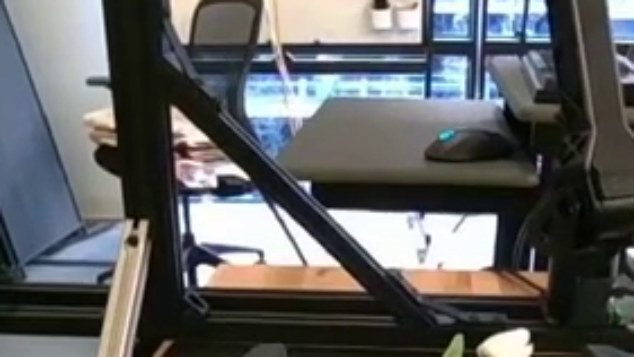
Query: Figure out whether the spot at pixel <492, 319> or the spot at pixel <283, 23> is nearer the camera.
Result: spot at pixel <492, 319>
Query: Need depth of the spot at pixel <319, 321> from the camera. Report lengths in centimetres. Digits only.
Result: 63.2
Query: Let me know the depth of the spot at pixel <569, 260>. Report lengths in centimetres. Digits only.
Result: 56.8
